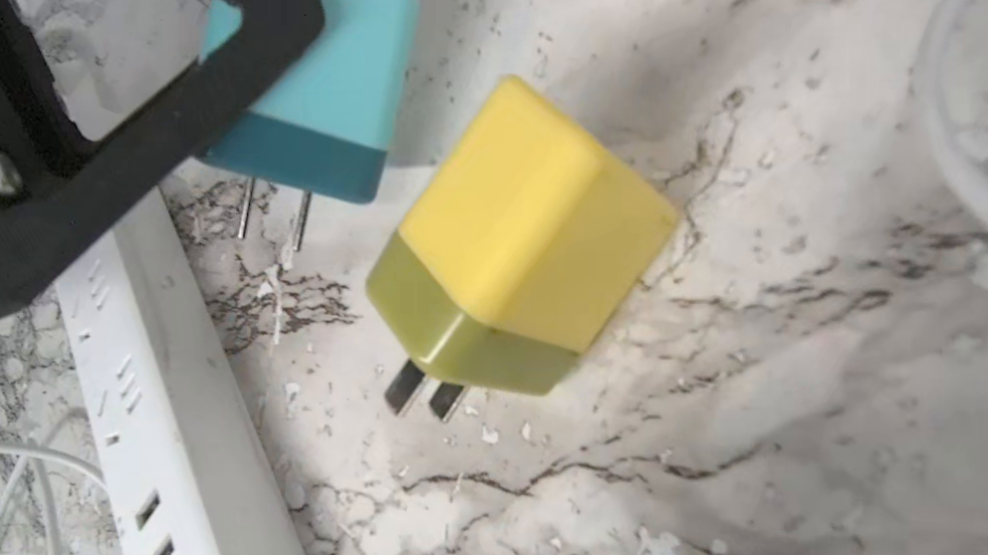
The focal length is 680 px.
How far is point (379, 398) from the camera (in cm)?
17.4
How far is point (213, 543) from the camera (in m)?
0.17
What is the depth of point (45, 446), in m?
0.29
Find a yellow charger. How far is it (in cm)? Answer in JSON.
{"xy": [536, 227], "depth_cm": 10.4}
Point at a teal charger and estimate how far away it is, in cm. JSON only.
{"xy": [308, 140], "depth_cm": 13.5}
